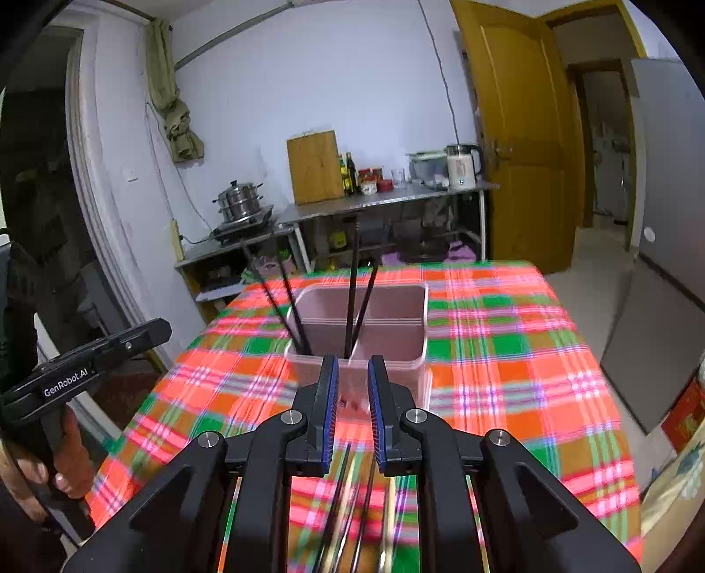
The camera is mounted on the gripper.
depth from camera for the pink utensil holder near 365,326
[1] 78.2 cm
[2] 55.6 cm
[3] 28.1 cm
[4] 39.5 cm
[3] 28.1 cm

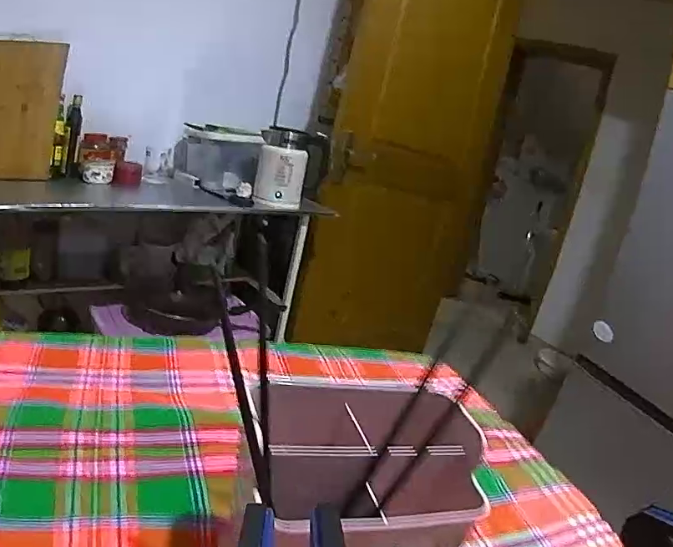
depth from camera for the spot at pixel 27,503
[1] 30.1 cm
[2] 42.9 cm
[1] 30.1 cm

